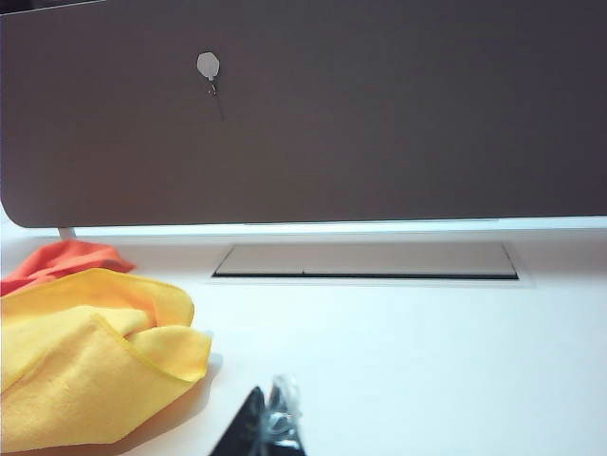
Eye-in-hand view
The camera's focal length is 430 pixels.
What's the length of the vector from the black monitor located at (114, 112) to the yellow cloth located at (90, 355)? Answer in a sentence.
The distance separating the black monitor located at (114, 112) and the yellow cloth located at (90, 355) is roughly 41.5 centimetres.
